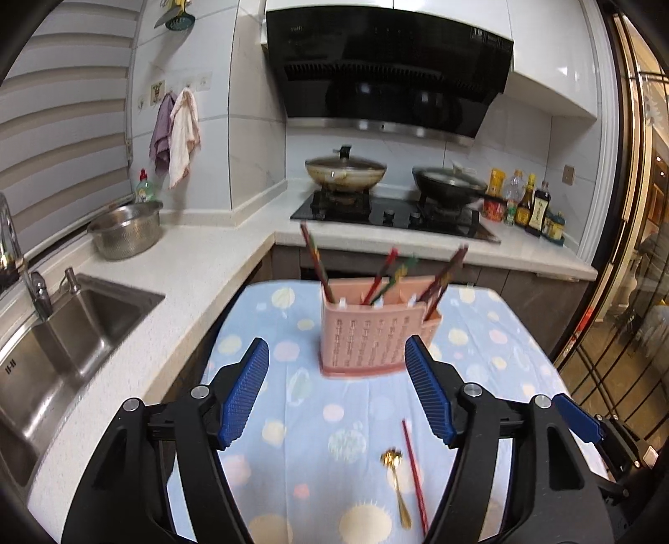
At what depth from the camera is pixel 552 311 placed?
2.584ft

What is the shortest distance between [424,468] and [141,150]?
3.762 feet

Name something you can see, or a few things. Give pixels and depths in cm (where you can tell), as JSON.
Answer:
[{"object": "red chopstick", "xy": [414, 473], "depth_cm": 24.3}, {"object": "blue dotted tablecloth", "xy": [335, 402], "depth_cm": 34.5}, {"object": "gold spoon", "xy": [404, 517]}, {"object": "glass door", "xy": [626, 293]}, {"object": "steel sink", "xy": [62, 347]}, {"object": "colander", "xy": [125, 235], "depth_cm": 52.9}]

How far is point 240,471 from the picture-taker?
0.233 meters

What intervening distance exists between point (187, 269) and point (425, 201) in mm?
954

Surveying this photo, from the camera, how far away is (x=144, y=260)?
21.96 inches

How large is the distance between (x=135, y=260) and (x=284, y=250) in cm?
46.0

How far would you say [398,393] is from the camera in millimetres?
363

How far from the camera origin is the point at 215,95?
56.7 cm

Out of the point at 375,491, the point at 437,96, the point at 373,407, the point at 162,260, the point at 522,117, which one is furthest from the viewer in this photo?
the point at 522,117

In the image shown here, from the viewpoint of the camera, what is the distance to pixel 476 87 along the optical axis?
68.7cm

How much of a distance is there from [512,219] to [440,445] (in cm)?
113.0

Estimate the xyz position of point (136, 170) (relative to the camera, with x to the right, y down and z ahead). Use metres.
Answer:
(-0.737, -0.375, 0.688)

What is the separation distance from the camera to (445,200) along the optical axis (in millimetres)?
889

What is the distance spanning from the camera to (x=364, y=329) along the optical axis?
0.345m

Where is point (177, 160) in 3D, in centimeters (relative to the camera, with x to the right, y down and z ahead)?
(-46.9, -32.9, 60.8)

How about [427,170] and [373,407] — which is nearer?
[373,407]

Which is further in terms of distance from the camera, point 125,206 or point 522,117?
point 522,117
